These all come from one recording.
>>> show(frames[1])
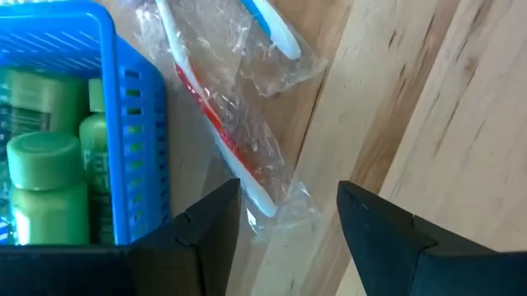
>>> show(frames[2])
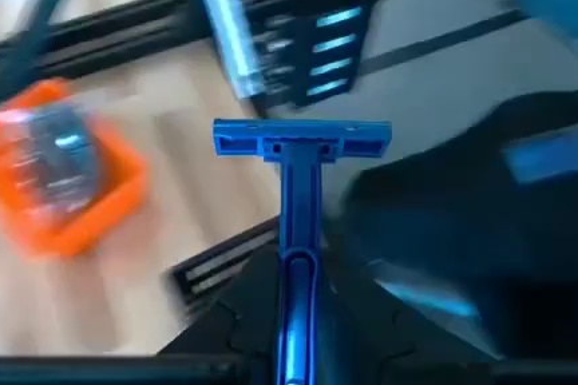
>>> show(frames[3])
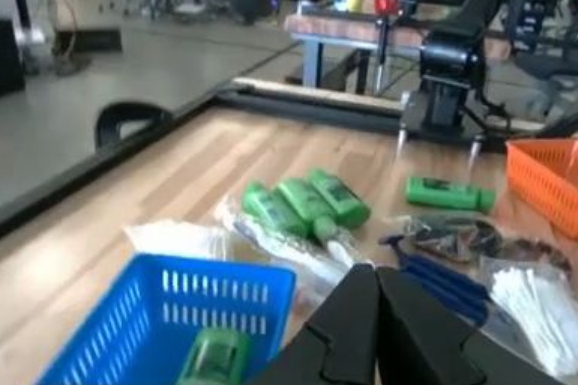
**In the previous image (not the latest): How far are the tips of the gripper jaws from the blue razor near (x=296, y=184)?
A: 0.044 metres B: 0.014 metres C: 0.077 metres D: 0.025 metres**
D

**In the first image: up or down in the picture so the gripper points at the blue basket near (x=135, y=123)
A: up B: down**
A

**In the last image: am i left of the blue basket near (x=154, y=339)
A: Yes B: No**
B

